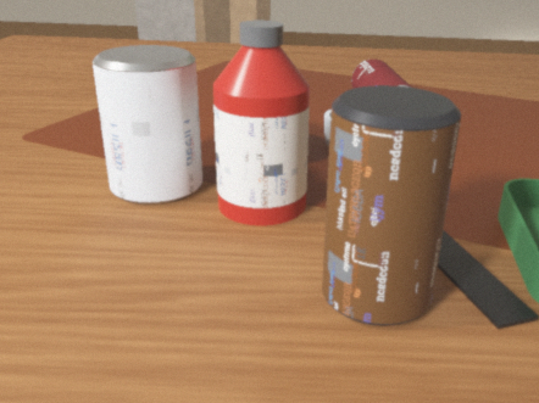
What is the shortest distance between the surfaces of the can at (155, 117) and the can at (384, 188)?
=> 6 inches
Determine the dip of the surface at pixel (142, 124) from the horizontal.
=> 90 deg
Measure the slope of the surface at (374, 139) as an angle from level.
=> 90 deg
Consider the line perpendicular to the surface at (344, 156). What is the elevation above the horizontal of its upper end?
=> 0 deg
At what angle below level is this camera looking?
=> 27 deg
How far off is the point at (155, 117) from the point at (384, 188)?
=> 8 inches
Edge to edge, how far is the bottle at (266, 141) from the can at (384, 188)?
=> 3 inches
